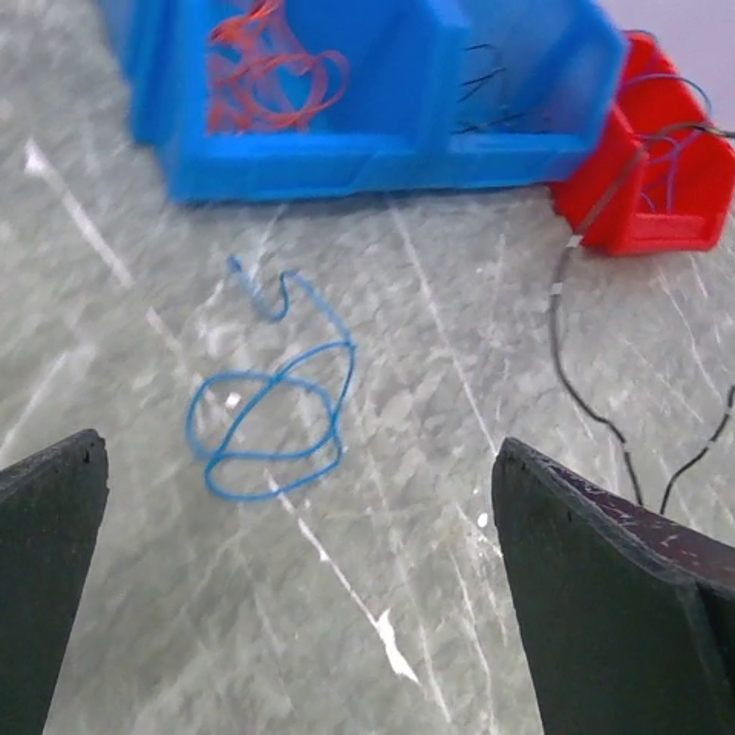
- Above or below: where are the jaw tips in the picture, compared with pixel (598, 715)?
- above
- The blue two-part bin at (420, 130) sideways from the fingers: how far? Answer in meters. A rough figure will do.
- right by 0.06 m
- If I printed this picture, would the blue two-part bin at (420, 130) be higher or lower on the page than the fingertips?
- higher
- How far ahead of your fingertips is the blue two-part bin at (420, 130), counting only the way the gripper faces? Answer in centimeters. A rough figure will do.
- 26 cm
